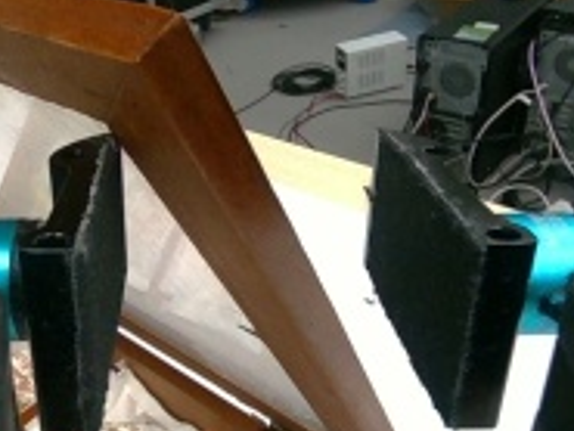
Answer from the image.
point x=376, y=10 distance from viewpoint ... 2.90 metres
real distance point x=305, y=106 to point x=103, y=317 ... 2.12 metres
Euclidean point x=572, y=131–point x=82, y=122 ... 1.75 metres
